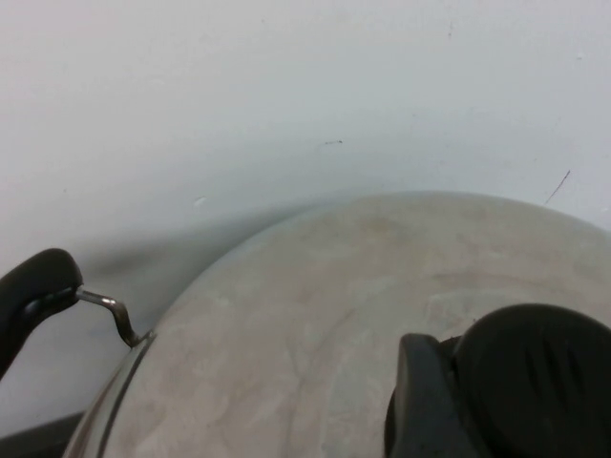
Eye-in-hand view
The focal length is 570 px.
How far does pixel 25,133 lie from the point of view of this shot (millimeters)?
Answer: 209 mm
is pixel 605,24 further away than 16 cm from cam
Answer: Yes
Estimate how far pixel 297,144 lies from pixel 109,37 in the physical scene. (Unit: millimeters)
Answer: 90 mm
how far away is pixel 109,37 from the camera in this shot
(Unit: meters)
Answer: 0.196 m
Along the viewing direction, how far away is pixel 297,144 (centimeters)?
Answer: 25.4 cm
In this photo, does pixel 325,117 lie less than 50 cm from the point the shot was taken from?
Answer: Yes
